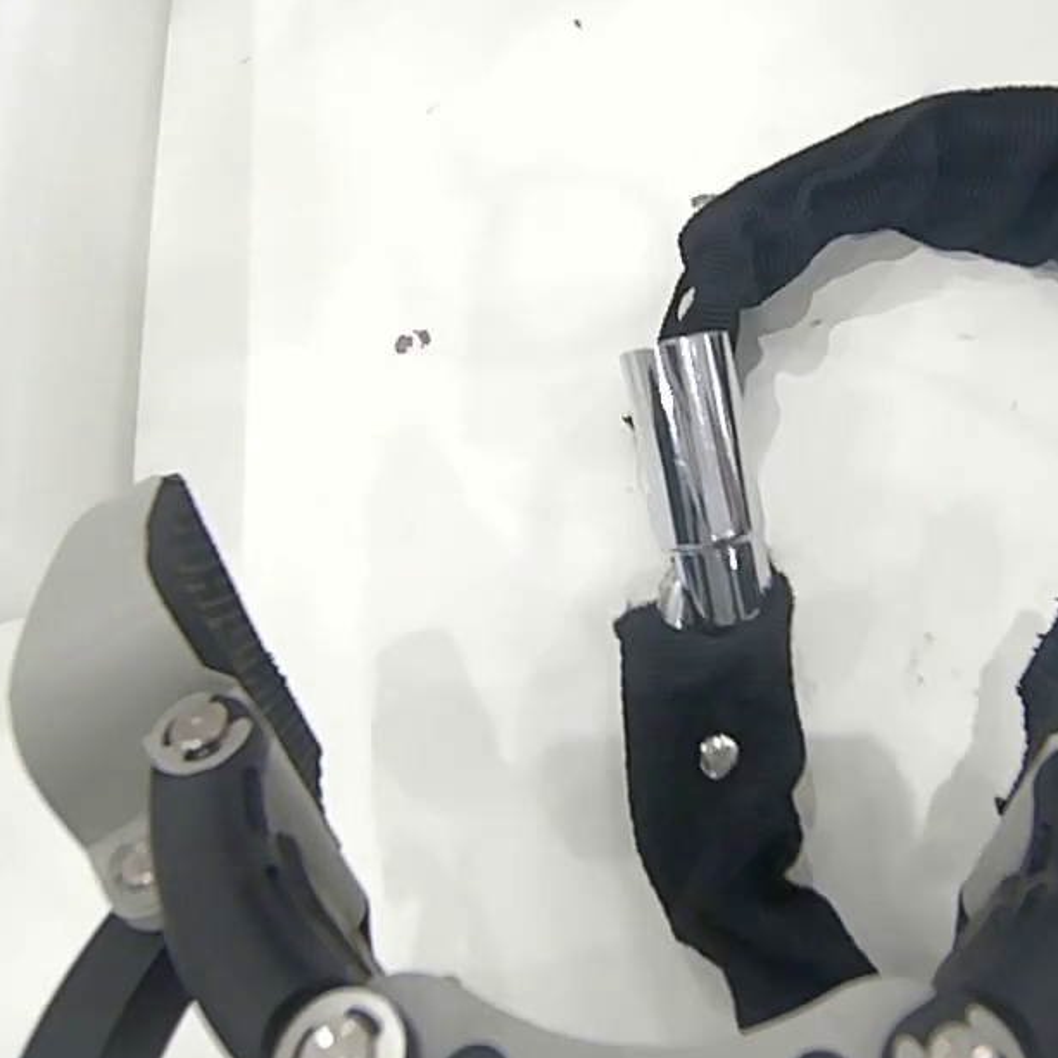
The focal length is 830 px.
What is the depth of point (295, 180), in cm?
22.9
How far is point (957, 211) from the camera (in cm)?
16.6
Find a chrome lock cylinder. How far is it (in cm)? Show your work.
Position in the image: (705, 480)
Edges: (676, 337), (721, 626)
Span in pixels = sqrt((721 - 676)^2 + (626 - 337)^2) = 292 px
True span: about 4.7 cm
Distance from the camera = focal length * true span / span in pixels = 830 * 4.7 / 292 = 13.4 cm
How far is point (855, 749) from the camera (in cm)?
14.4
